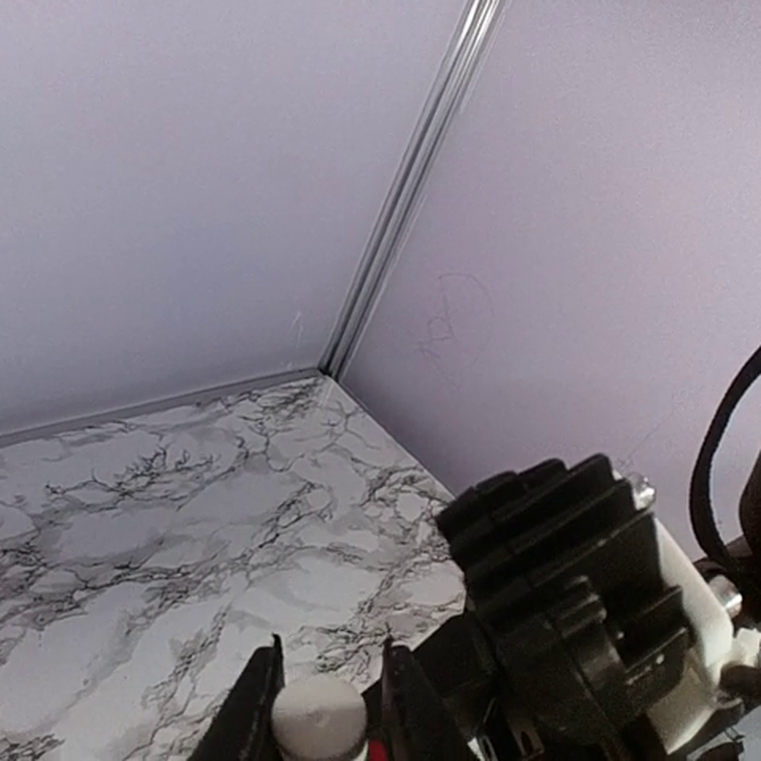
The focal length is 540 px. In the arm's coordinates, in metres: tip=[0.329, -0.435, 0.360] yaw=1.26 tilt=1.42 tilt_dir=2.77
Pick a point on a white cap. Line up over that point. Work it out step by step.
White cap: at (319, 717)
Where the gripper would land: (333, 669)
Gap right in the picture: about -0.004 m
Gap up in the picture: about -0.013 m
Picture right, in the arm's axes = (cos(yaw), sin(yaw)) = (cos(1.26), sin(1.26)) = (0.306, 0.952)
Picture up, in the arm's axes = (-sin(yaw), cos(yaw)) = (-0.952, 0.306)
Move = gap right * picture right + gap up * picture up = -0.004 * (0.306, 0.952) + (-0.013) * (-0.952, 0.306) = (0.011, -0.008) m
Goal = tip + move = (0.329, -0.435) + (0.011, -0.008) = (0.340, -0.443) m
Distance to move = sqrt(0.011^2 + (-0.008)^2) = 0.014 m
Lined up already (within 0.02 m)? 0.014 < 0.02, so yes
